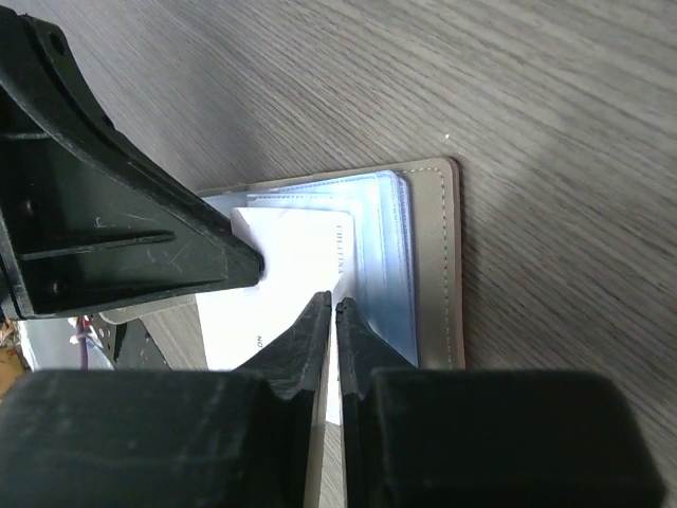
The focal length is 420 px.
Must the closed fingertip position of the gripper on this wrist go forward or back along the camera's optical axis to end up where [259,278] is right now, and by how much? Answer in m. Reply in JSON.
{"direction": "forward", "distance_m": 0.024}

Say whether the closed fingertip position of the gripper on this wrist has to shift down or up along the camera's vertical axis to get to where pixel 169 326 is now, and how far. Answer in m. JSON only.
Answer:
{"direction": "down", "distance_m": 0.033}

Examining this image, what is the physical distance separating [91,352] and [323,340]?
43.1 centimetres

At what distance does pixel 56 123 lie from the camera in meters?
0.129

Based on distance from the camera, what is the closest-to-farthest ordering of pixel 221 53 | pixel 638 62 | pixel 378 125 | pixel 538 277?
1. pixel 638 62
2. pixel 538 277
3. pixel 378 125
4. pixel 221 53

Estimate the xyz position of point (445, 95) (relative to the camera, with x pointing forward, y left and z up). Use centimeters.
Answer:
(11.6, -3.0, 4.4)

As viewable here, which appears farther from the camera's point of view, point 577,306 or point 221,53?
point 221,53

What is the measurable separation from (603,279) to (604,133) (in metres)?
0.034

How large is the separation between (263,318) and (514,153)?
0.122m

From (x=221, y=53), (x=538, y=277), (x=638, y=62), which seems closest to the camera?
(x=638, y=62)

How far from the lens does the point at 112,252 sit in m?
0.153

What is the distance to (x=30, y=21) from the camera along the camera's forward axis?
0.460ft

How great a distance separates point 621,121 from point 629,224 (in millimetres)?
23

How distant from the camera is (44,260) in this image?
0.145m

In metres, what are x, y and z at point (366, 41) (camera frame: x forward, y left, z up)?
(0.130, -0.008, 0.067)

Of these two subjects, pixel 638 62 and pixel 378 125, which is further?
pixel 378 125

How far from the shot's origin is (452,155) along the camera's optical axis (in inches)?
4.67

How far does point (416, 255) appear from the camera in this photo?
13.0 cm

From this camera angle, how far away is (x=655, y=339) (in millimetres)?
94

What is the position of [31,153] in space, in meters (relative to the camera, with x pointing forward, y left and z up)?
(0.135, 0.102, 0.033)

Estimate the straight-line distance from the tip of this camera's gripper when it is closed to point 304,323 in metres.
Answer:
0.039

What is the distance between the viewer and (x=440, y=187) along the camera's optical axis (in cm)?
12.1

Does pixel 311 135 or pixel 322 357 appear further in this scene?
pixel 311 135

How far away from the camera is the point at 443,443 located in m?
0.031

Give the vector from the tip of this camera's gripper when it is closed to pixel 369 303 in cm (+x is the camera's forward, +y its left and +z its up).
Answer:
(-0.7, -1.3, 0.1)

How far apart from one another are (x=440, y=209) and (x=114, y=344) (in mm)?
343

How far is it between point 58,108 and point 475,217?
5.35 inches
